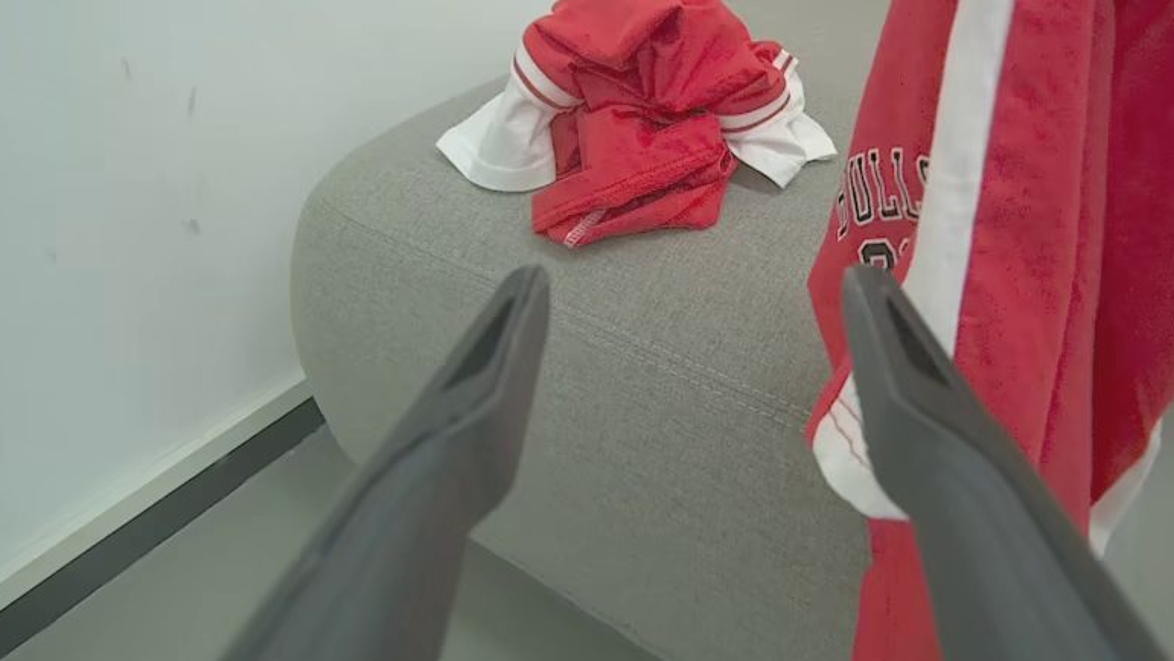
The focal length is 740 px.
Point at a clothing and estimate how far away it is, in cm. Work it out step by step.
Location: (646, 96)
Edges: (556, 241), (738, 20)
Apparent size = sqrt((738 - 556)^2 + (241 - 20)^2) = 286 px
Actual size ≈ 16.7 cm
Distance from the camera = focal length * actual size / apparent size = 740 * 16.7 / 286 = 43.2 cm
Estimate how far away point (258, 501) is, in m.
0.655
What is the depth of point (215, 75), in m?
0.554
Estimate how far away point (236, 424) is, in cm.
64.6
